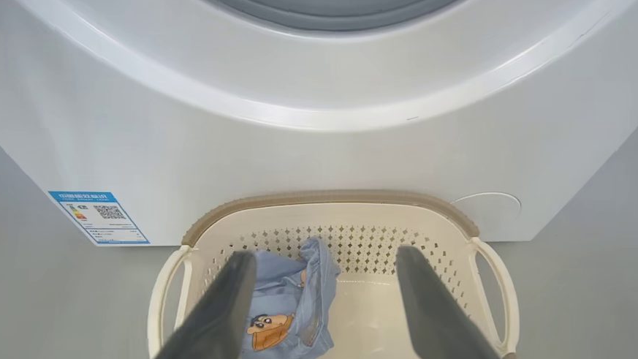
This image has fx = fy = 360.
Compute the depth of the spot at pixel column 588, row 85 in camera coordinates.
About 263 mm
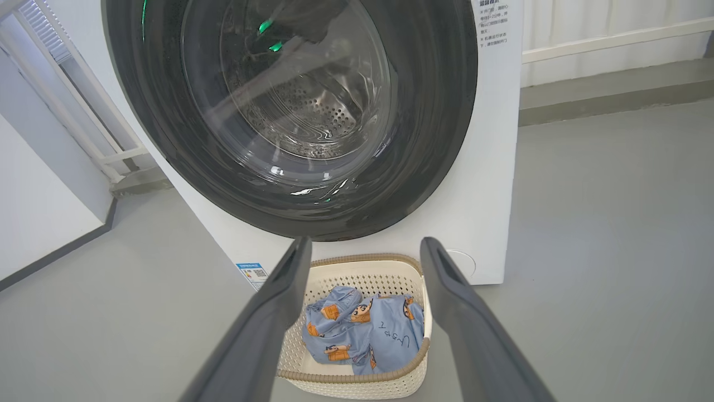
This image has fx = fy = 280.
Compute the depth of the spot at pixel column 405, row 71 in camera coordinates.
About 297 mm
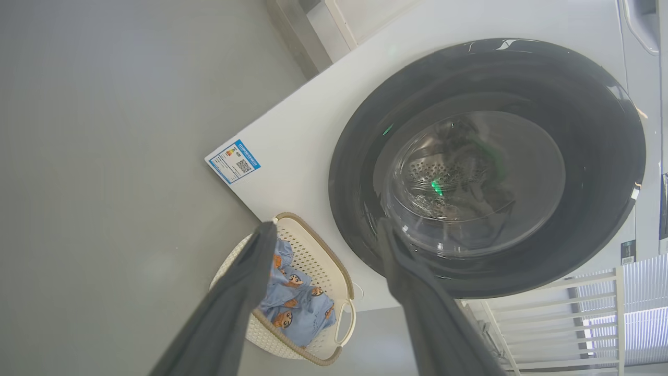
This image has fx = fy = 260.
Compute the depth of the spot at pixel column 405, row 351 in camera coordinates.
About 997 mm
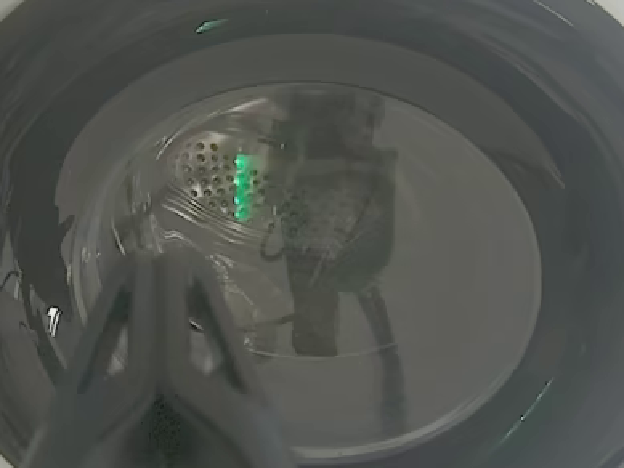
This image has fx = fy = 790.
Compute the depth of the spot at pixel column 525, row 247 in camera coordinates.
About 489 mm
